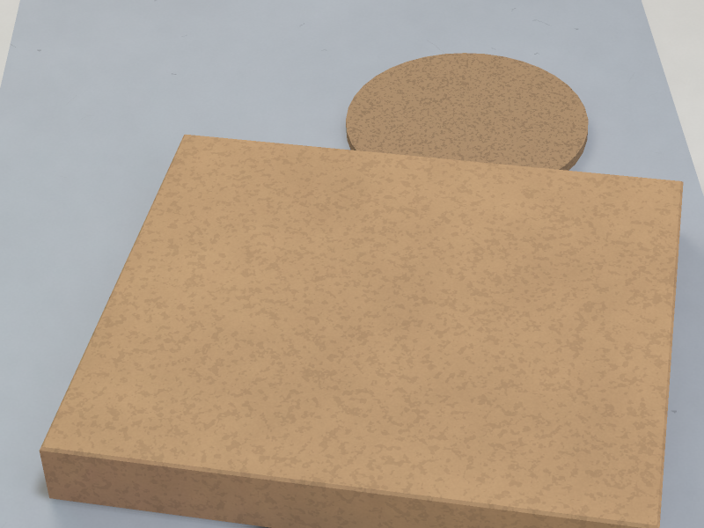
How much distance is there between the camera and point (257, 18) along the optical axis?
672 millimetres

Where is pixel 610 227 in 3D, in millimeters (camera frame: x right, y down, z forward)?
(82, -12, 530)

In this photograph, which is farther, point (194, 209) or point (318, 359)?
point (194, 209)

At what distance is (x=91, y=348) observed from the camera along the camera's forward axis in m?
0.493

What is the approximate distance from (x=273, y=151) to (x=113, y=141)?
0.075 m

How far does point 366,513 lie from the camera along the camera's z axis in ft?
1.488

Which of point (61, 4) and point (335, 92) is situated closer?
point (335, 92)

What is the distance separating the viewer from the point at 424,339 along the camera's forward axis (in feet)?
1.616

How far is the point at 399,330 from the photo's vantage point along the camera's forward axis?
496 millimetres

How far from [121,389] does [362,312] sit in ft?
0.250

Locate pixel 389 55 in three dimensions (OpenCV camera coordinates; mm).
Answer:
(15, -82, 649)

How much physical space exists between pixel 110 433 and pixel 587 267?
0.156 meters

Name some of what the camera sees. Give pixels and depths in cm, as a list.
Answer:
- box [380,346]: 49.1 cm

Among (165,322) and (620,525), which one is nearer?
(620,525)

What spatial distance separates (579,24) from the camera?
0.663m

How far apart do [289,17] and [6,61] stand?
0.114 meters

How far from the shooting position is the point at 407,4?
0.677m

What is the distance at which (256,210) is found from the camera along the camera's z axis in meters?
0.541
